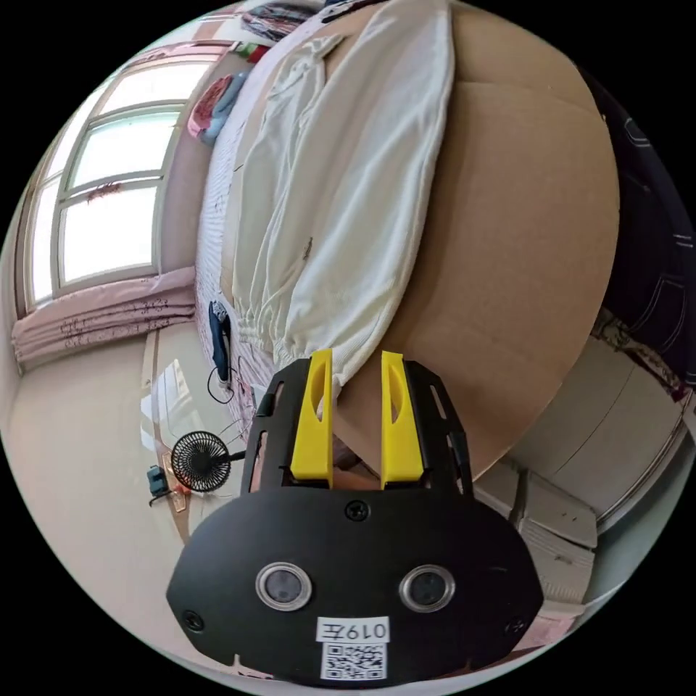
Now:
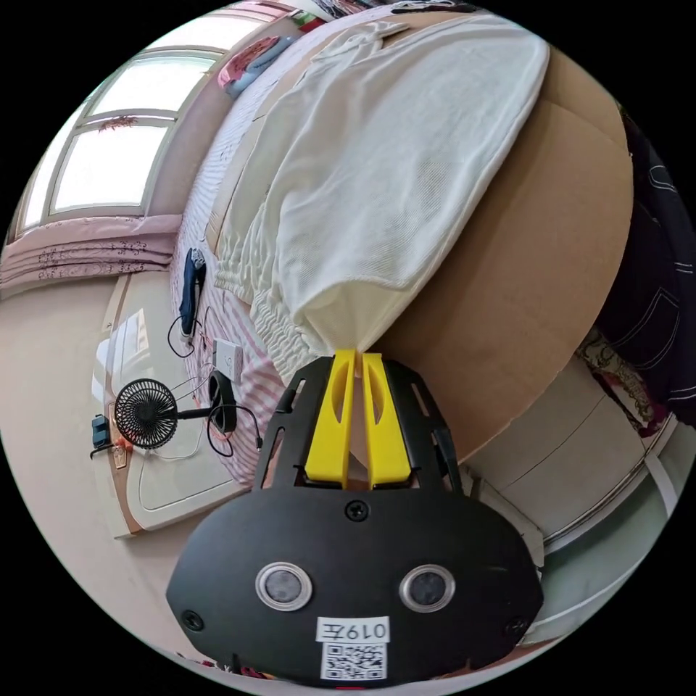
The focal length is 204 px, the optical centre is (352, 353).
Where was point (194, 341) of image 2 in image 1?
[233, 386]
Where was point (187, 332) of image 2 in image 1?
[224, 379]
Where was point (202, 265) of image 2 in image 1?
[225, 317]
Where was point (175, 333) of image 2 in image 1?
[213, 381]
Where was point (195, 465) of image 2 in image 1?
hidden
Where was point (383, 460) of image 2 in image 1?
moved
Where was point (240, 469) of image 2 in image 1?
hidden
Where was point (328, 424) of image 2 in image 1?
moved
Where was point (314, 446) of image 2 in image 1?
moved
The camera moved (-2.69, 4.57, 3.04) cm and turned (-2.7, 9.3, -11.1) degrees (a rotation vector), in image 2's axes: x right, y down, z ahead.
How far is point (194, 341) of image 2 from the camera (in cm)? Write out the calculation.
In image 1: (233, 386)
Lens distortion: too large to triangulate
Depth by eye ≈ 75.2 cm
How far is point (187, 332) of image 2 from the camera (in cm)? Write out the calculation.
In image 1: (224, 379)
Lens distortion: too large to triangulate
Depth by eye ≈ 75.3 cm
